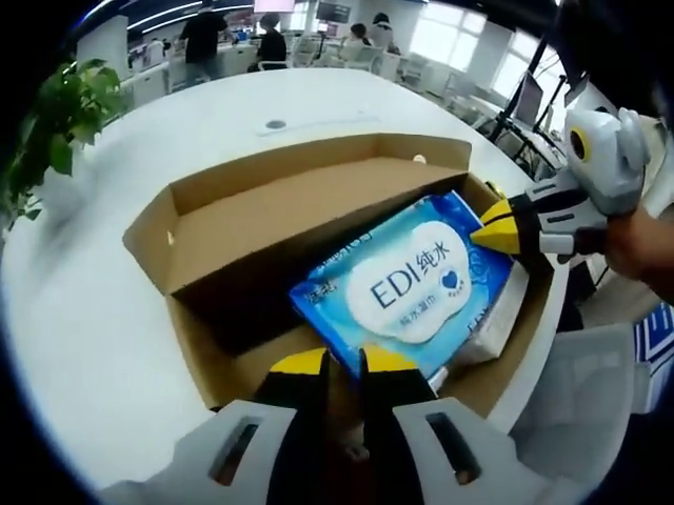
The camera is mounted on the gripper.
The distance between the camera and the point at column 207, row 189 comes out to 8.0 inches.
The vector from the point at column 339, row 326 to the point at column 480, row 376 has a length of 4.6 inches.
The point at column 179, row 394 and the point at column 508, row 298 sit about 11.8 inches from each other.
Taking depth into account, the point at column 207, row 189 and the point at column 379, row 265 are 7.7 inches apart.
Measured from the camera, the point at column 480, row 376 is 4.9 inches away.
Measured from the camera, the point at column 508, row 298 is 6.2 inches away.
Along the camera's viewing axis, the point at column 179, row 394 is 4.7 inches out.
